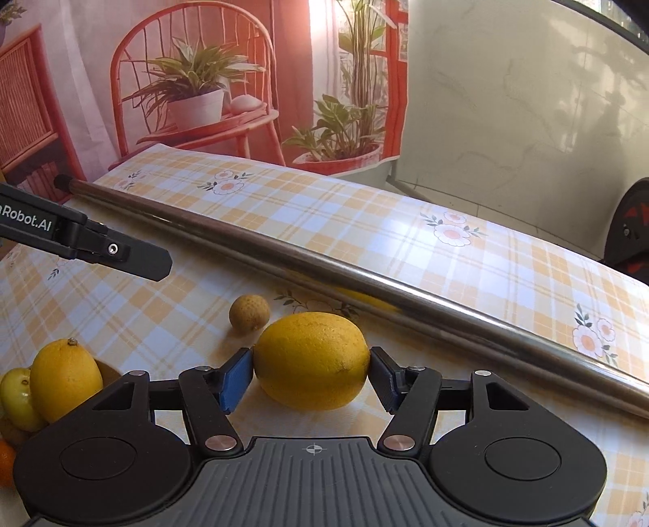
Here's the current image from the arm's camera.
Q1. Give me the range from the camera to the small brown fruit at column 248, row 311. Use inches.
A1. It's 7.7 inches away.

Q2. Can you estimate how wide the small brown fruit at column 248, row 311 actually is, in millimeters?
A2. About 29 millimeters.

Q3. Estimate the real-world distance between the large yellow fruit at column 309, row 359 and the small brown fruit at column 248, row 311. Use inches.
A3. 3.4 inches

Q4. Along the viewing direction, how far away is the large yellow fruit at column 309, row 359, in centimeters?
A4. About 12.1 centimeters.

